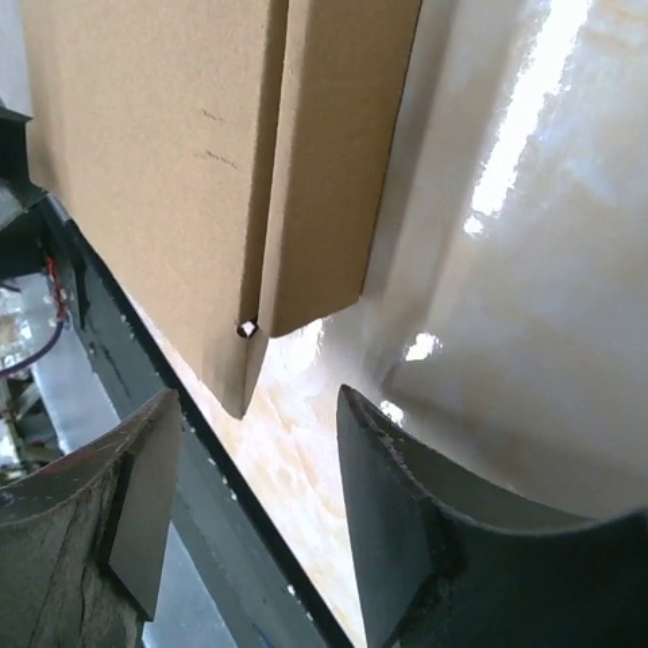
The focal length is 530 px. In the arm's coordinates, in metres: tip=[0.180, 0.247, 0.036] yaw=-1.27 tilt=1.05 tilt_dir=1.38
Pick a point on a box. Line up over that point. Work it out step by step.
Box: pixel (177, 149)
Going straight down, the gripper lands at: (259, 400)
Gap right in the picture ≈ -0.022 m
Gap up in the picture ≈ 0.065 m
Picture right, in the arm's axes = (cos(yaw), sin(yaw)) = (cos(-1.27), sin(-1.27)) = (0.296, -0.955)
Picture up, in the arm's axes = (-sin(yaw), cos(yaw)) = (0.955, 0.296)
Move = gap right × picture right + gap up × picture up = -0.022 × (0.296, -0.955) + 0.065 × (0.955, 0.296) = (0.056, 0.040) m
Target = tip + move = (0.180, 0.247) + (0.056, 0.040) = (0.236, 0.287) m
Distance to move = √(0.056² + 0.040²) = 0.069 m
Lined up to begin with (within 0.02 m)? 0.069 ≥ 0.02, so no
